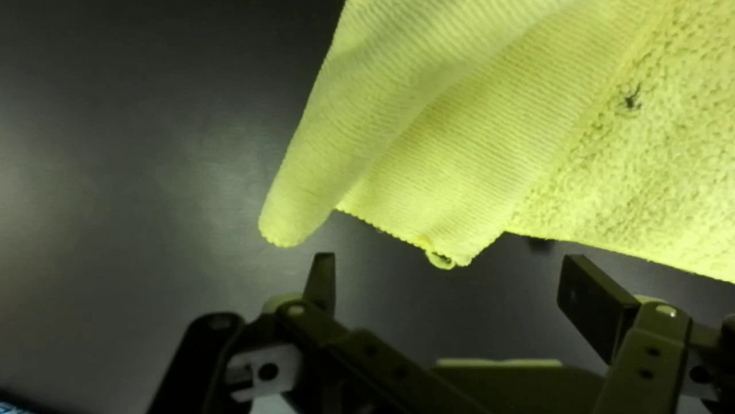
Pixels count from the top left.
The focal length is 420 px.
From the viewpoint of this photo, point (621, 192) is 15.3 centimeters away.
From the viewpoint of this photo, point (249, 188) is 17.7 centimeters away.
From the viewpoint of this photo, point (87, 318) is 23.3 centimeters away.
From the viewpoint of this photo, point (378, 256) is 18.5 centimeters away.
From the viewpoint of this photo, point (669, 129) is 14.0 centimeters away.
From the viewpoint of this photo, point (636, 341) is 9.4 centimeters away.
